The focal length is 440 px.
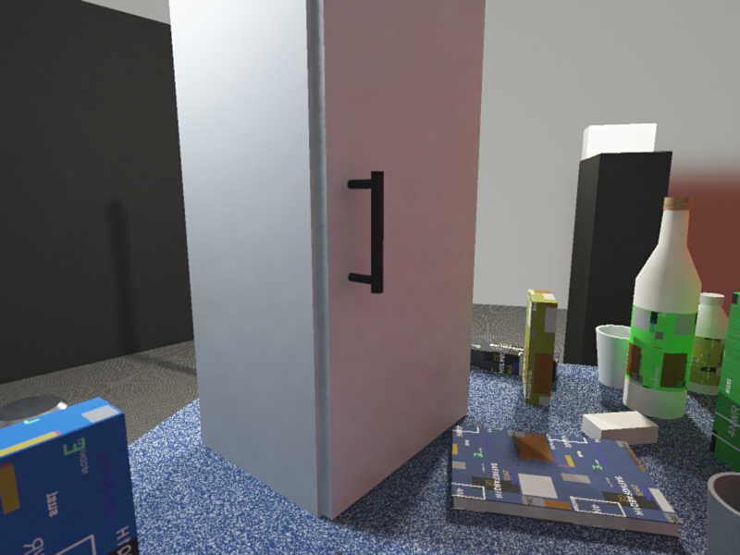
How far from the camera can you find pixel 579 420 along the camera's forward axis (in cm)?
60.5

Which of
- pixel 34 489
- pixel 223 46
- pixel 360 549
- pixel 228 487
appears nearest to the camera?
pixel 34 489

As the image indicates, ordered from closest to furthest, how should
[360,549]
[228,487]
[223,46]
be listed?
1. [360,549]
2. [223,46]
3. [228,487]

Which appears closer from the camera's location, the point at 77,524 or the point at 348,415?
the point at 77,524

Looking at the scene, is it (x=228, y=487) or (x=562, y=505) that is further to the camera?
(x=228, y=487)

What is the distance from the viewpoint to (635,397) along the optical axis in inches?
24.75

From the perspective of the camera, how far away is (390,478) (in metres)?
0.480

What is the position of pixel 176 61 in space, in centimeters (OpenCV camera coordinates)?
(-20.5, -22.9, 46.8)

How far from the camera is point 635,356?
2.057ft

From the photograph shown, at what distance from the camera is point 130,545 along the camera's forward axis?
0.288 metres

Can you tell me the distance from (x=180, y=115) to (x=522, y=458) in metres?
0.531

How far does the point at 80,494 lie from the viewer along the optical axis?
260mm

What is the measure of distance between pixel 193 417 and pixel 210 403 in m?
0.116

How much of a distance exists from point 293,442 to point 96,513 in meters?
0.185

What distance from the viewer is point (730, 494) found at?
1.065ft

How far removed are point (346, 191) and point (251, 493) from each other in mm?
323

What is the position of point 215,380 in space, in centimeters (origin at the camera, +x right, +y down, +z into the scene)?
(-17.8, 11.9, 50.8)

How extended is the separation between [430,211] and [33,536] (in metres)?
0.410

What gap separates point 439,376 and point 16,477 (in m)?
0.414

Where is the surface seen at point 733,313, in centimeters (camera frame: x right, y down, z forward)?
(40.7, 4.0, 49.3)

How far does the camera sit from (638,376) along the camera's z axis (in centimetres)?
62.3

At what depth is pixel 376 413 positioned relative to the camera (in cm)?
45.0
